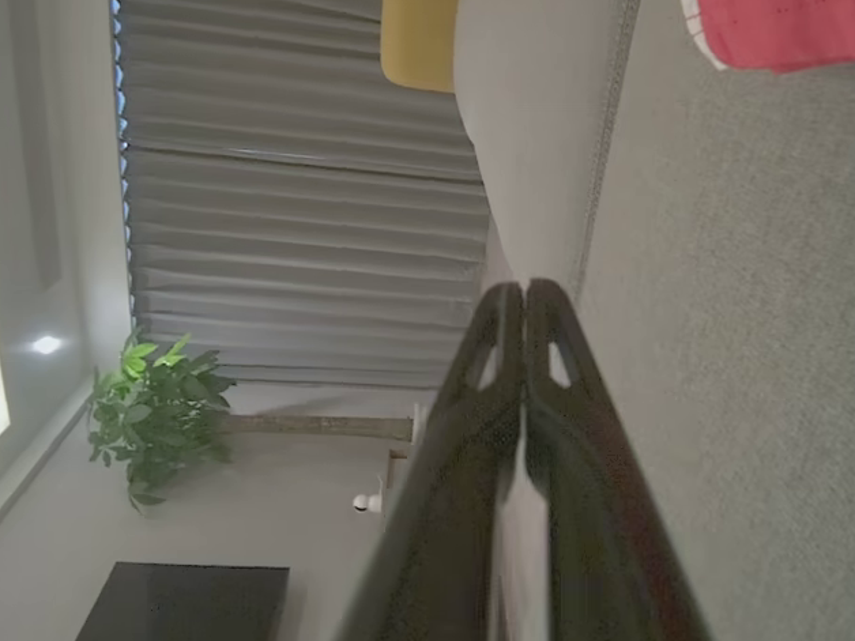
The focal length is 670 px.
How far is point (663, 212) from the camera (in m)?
0.294
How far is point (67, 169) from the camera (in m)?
3.508
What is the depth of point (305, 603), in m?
2.708
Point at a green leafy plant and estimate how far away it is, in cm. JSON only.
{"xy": [162, 407], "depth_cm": 320.3}
